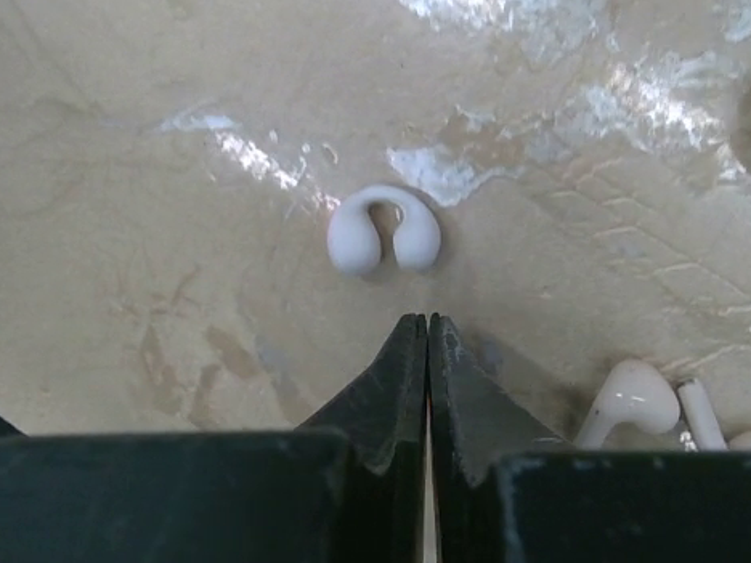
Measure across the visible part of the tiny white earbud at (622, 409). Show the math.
True size: about 1.7 cm
Opposite edges: (596, 396), (665, 432)
Apparent size = sqrt((665 - 596)^2 + (432 - 396)^2) = 78 px
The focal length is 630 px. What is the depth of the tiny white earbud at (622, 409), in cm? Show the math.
Distance from the camera = focal length * true size / apparent size = 630 * 1.7 / 78 = 13.7 cm
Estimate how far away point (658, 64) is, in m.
0.14
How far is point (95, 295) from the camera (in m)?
0.19
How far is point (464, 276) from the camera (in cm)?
16.1
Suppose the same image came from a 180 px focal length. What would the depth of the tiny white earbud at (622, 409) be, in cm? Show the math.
Distance from the camera = focal length * true size / apparent size = 180 * 1.7 / 78 = 3.9 cm
